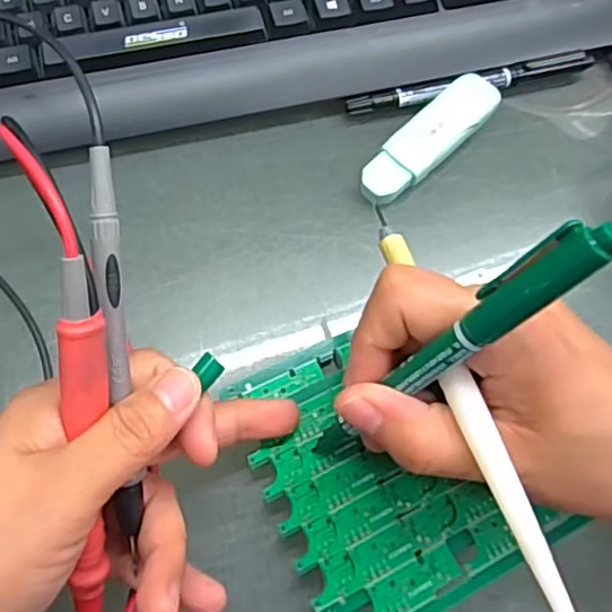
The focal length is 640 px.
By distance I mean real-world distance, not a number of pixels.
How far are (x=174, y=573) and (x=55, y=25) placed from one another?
0.253 meters

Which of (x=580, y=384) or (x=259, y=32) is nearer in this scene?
(x=580, y=384)

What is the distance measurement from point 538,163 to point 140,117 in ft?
0.684

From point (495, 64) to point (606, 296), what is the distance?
0.132 metres

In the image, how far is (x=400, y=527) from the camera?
254 mm

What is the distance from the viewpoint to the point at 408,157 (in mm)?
313

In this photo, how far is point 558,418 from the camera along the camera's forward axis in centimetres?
20.5

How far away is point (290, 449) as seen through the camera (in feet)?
0.845

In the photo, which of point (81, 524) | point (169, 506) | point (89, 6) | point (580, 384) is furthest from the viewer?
point (89, 6)

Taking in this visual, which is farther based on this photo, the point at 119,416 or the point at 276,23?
the point at 276,23

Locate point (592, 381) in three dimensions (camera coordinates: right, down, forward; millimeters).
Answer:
(84, 21, 207)

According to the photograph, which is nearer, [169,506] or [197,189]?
[169,506]

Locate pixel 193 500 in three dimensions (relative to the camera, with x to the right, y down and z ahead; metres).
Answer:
(-0.045, 0.075, 0.262)

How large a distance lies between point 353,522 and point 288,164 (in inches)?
6.59

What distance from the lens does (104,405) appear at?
203 millimetres

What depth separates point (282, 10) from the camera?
0.316 metres

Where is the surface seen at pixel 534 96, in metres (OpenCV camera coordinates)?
(0.126, -0.117, 0.356)

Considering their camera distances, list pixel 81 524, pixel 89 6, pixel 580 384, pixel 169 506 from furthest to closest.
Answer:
pixel 89 6 > pixel 169 506 > pixel 580 384 > pixel 81 524

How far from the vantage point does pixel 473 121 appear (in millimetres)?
321

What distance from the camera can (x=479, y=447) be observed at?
207 mm

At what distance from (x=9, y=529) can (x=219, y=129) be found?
21.4 cm

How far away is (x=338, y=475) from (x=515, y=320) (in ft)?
0.339

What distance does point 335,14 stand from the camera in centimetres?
32.2
